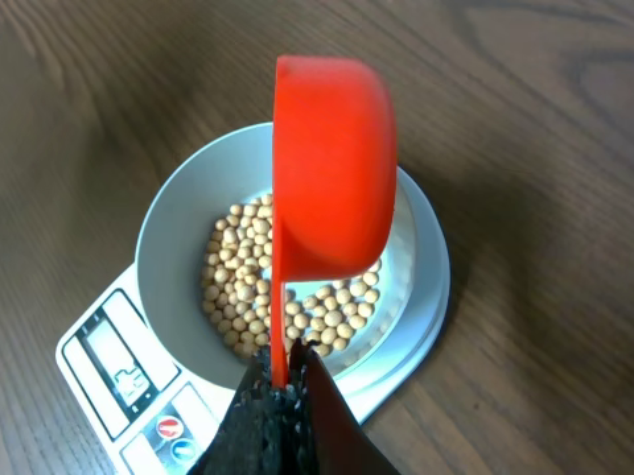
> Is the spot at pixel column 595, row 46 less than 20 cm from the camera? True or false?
false
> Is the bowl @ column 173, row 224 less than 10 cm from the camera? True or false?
false
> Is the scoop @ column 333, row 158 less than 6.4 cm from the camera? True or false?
false
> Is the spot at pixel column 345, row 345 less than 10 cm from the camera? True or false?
false
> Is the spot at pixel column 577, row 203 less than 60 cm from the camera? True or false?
true
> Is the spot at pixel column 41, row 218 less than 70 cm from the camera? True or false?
true
